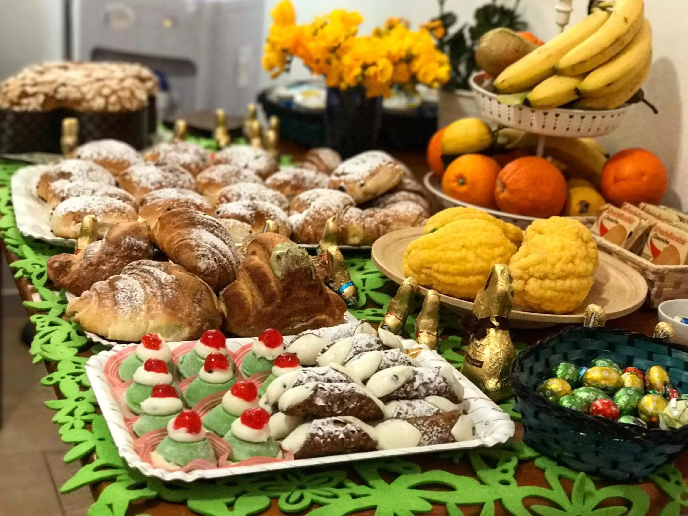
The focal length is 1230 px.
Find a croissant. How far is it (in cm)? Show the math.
Position in the image: (147, 304)
Endpoints: (67, 305), (216, 303)
Apparent size = sqrt((216 - 67)^2 + (305 - 303)^2) = 149 px
Real size ≈ 14.6 cm
Depth = focal length * real size / apparent size = 1230 * 14.6 / 149 = 120.5 cm
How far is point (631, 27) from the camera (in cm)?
147.3
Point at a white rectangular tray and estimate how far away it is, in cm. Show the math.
Position in the image: (110, 409)
Endpoints: (106, 420), (512, 430)
Apparent size = sqrt((512 - 106)^2 + (430 - 420)^2) = 406 px
Real size ≈ 36.0 cm
Depth = focal length * real size / apparent size = 1230 * 36.0 / 406 = 109.1 cm
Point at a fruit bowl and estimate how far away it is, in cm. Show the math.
Position in the image: (499, 215)
Endpoints: (423, 183), (589, 227)
Apparent size = sqrt((589 - 423)^2 + (227 - 183)^2) = 172 px
Real size ≈ 22.4 cm
Depth = focal length * real size / apparent size = 1230 * 22.4 / 172 = 160.2 cm
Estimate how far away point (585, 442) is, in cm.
106.3
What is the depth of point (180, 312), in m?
1.21
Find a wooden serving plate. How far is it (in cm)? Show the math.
Position in the image: (603, 292)
Endpoints: (371, 256), (644, 300)
Apparent size = sqrt((644 - 371)^2 + (300 - 256)^2) = 277 px
Real size ≈ 30.7 cm
Depth = focal length * real size / apparent size = 1230 * 30.7 / 277 = 136.3 cm
